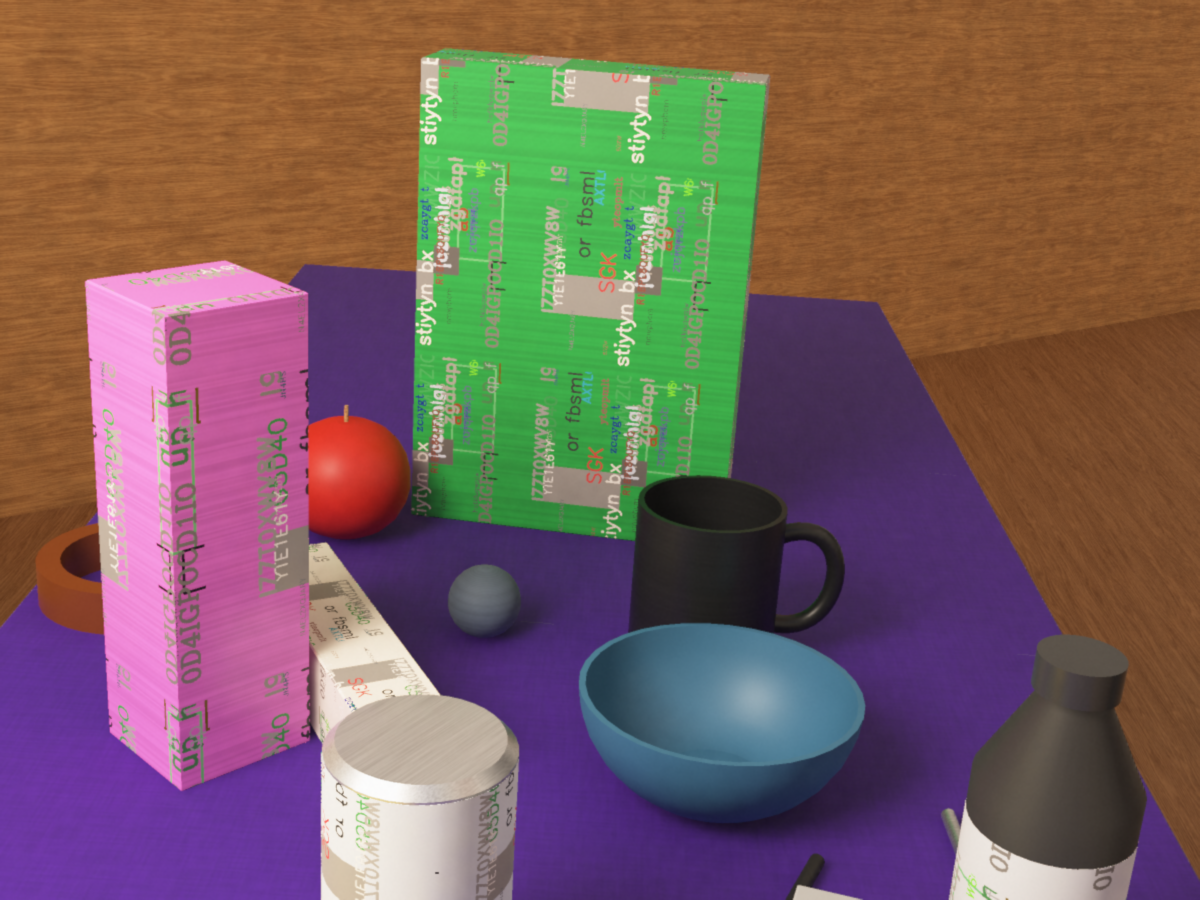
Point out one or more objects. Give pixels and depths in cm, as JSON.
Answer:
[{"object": "ball", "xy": [484, 601], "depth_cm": 83.3}, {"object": "bowl", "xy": [719, 718], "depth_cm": 76.7}]

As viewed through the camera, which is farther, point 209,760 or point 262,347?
point 209,760

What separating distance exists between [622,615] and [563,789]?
18.5 cm

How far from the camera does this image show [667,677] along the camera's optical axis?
76.9 centimetres

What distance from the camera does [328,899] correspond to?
0.53 metres

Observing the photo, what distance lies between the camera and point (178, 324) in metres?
0.63

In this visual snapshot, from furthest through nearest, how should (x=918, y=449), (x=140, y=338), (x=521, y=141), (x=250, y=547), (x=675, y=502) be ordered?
(x=918, y=449)
(x=521, y=141)
(x=675, y=502)
(x=250, y=547)
(x=140, y=338)

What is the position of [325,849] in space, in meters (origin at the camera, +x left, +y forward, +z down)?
(0.092, 0.523, 0.134)

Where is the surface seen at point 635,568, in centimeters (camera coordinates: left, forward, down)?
(-1.9, 81.9, 6.2)

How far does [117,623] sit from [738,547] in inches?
11.78

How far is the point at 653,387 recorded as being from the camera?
3.127 feet

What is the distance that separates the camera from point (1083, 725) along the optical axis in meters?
0.52

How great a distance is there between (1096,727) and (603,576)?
1.474 ft

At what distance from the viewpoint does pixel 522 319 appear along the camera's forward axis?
95.1cm

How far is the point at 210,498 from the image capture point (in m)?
0.66

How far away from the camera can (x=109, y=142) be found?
290.6cm

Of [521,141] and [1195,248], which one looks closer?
[521,141]

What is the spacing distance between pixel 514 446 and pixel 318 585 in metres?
0.21
